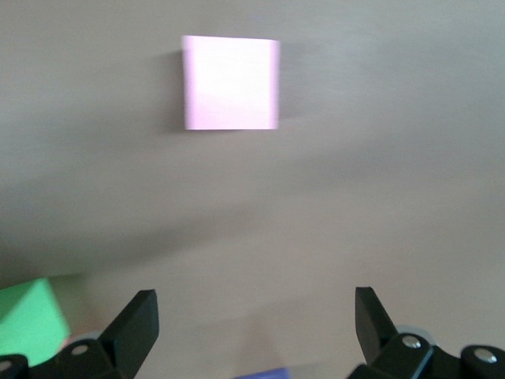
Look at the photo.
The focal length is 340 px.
The lateral offset of the purple block at <231, 73> from the gripper fingertips is 2.1 centimetres left.
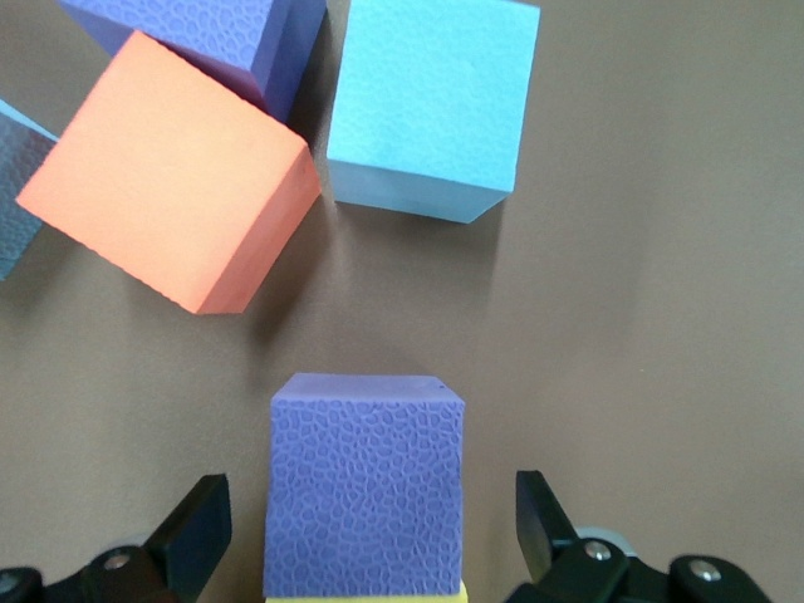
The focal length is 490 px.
The lateral offset of the orange block at <171, 176> from the gripper fingertips is 5.8 centimetres left.
